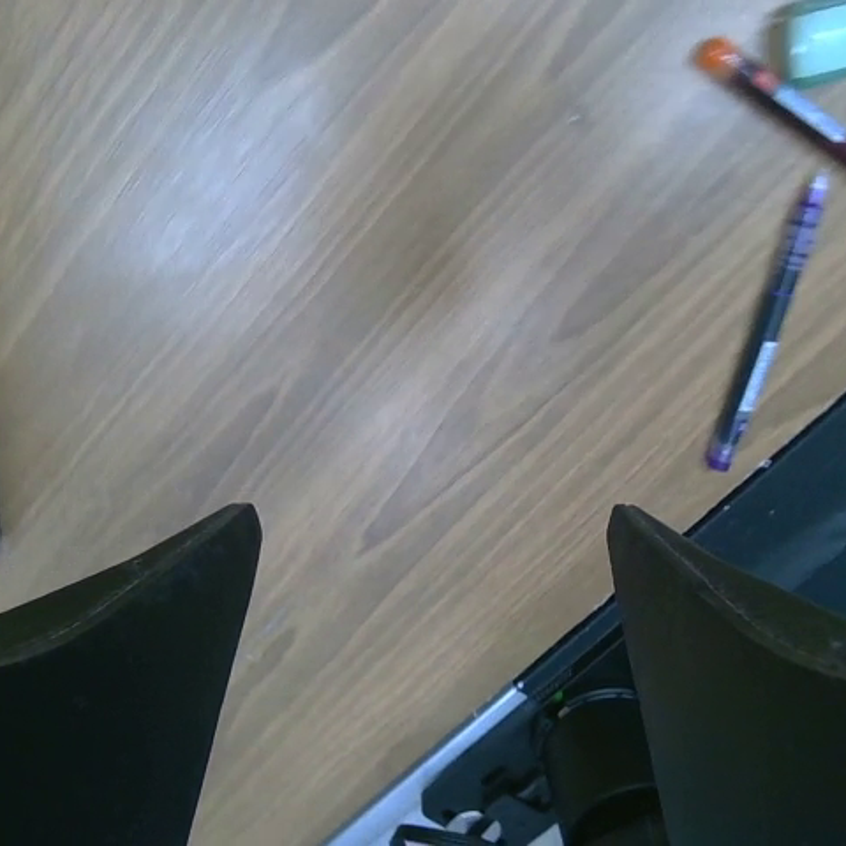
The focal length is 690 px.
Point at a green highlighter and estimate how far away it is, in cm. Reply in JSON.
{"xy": [827, 39], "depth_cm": 22.2}
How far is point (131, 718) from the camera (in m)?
0.093
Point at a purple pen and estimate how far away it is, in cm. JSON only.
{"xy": [799, 238], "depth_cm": 25.4}
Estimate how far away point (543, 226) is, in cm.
25.0
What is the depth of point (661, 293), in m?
0.265
